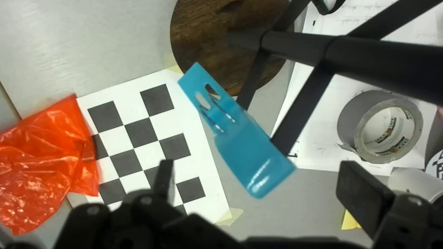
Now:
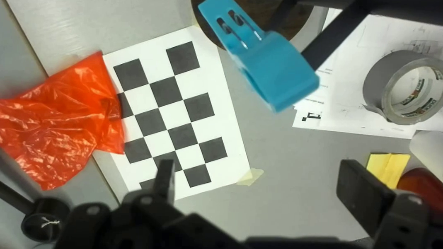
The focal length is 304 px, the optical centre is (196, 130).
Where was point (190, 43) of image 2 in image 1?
[164, 85]
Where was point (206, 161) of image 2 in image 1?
[184, 202]
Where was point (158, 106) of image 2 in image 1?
[134, 147]
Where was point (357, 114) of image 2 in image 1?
[332, 152]
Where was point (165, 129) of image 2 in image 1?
[141, 170]
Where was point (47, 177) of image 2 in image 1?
[18, 222]
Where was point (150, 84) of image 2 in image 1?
[125, 126]
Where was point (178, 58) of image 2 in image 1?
[153, 100]
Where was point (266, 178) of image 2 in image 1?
[246, 218]
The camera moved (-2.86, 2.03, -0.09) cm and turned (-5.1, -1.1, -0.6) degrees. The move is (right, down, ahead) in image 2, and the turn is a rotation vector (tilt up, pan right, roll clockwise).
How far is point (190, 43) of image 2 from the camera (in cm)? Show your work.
Same point in image 1: (164, 85)
Lens distortion: small
Without the rotation = (164, 85) rotated by (5.1, 1.1, 0.6) degrees = (170, 57)
Parallax in x = 170 - 190 = -20 px
Pixels from centre = 170 - 196 = -26 px
Depth = (focal length * move right - pixels from centre * move ahead) / parallax = (304 * (-2.86) - (-26) * (-0.09)) / (-20) = (-869.44 - 2.34) / (-20) = -871.78 / (-20) = 43.6 cm
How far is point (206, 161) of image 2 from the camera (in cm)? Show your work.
Same point in image 1: (184, 202)
Lens distortion: small
Without the rotation = (184, 202) rotated by (5.1, 1.1, 0.6) degrees = (189, 174)
Parallax in x = 189 - 206 = -17 px
Pixels from centre = 189 - 196 = -7 px
Depth = (focal length * move right - pixels from centre * move ahead) / parallax = (304 * (-2.86) - (-7) * (-0.09)) / (-17) = (-869.44 - 0.63) / (-17) = -870.07 / (-17) = 51.2 cm
